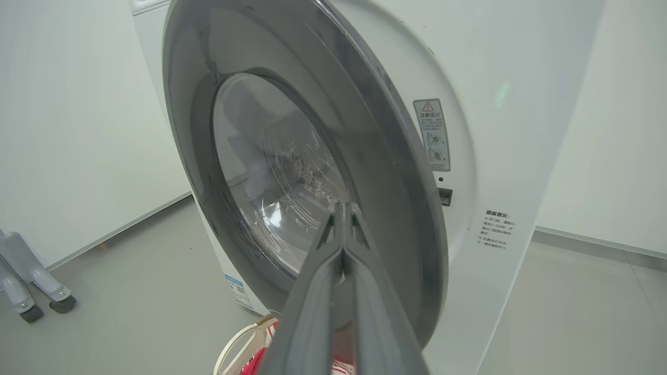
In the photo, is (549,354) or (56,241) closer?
(549,354)

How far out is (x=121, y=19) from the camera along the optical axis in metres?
0.834

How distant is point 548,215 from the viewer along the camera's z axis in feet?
2.512

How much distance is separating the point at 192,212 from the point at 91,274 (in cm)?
45.6

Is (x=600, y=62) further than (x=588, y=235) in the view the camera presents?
No

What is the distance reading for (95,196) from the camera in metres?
0.944

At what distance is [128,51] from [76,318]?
36.13 inches

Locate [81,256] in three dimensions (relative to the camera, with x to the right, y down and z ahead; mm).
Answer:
(-1050, 208, 1016)

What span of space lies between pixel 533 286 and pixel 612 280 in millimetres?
232

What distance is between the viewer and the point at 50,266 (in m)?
0.890

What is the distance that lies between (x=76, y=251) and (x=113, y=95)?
617mm

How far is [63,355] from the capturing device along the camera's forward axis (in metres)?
0.617

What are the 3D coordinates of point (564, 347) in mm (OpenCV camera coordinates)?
(523, 318, 545)

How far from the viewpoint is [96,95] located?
0.854 meters

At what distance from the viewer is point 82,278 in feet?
2.940

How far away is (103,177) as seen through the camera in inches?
37.17

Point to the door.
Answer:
[381, 155]

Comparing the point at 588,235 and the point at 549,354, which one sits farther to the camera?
the point at 588,235
